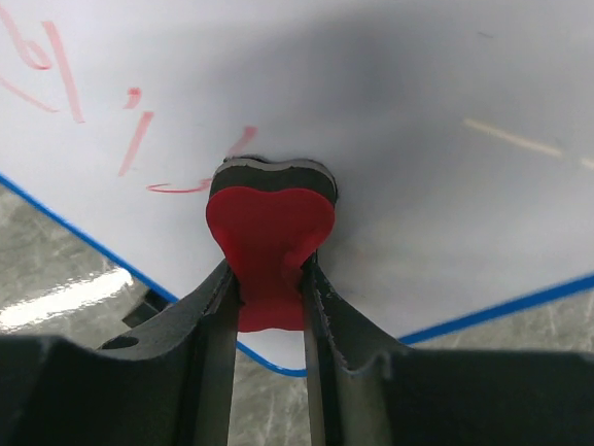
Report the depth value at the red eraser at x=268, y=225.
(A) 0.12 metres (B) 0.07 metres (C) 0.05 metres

A

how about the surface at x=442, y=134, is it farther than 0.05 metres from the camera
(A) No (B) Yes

B

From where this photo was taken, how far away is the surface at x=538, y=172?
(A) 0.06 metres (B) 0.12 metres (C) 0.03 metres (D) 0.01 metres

B

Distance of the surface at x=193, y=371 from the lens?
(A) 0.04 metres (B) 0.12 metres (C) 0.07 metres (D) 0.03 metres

C

